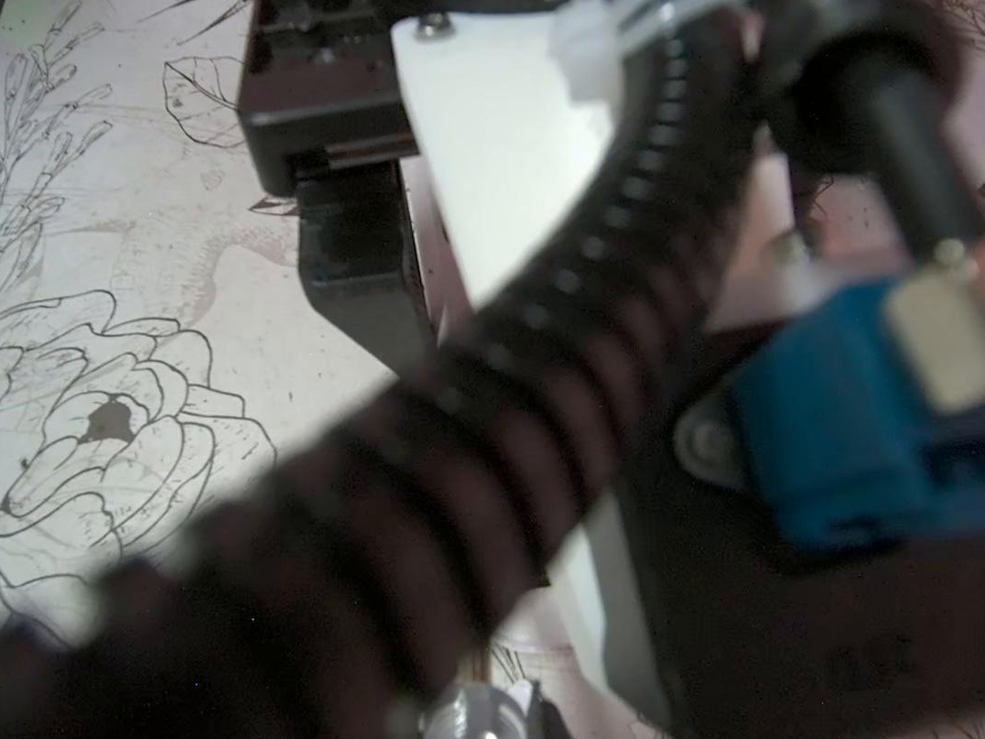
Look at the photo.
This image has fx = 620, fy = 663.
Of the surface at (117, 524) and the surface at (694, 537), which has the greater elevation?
surface at (694, 537)
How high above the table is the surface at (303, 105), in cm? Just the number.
10.4
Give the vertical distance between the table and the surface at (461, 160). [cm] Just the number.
11.2
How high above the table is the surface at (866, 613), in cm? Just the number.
12.6
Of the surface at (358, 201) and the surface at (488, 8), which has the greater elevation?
surface at (488, 8)
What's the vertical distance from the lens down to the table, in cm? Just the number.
17.5
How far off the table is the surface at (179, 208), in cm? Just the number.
0.0
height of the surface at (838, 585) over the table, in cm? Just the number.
12.7
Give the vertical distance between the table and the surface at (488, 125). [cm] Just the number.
11.2
